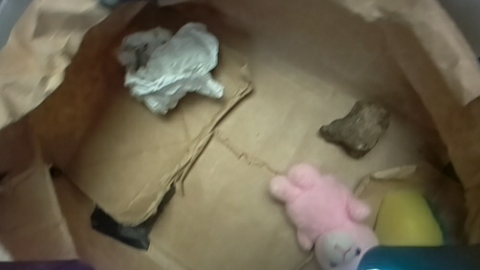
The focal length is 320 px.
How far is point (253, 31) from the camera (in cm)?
22.1
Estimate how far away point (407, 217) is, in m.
0.181
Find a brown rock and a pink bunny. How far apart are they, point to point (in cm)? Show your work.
Brown rock: pixel (356, 126), depth: about 19.1 cm
Pink bunny: pixel (324, 213), depth: about 18.5 cm
Offset across the image: about 5.7 cm
Depth offset = 19.1 - 18.5 = 0.6 cm
Straight-line distance = sqrt(offset across the image^2 + depth offset^2) = sqrt(5.7^2 + 0.6^2) = 5.7 cm
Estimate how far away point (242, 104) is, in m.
0.228
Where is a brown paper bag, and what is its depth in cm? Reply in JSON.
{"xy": [39, 212], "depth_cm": 16.2}
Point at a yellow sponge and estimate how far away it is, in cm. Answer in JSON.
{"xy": [407, 219], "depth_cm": 18.1}
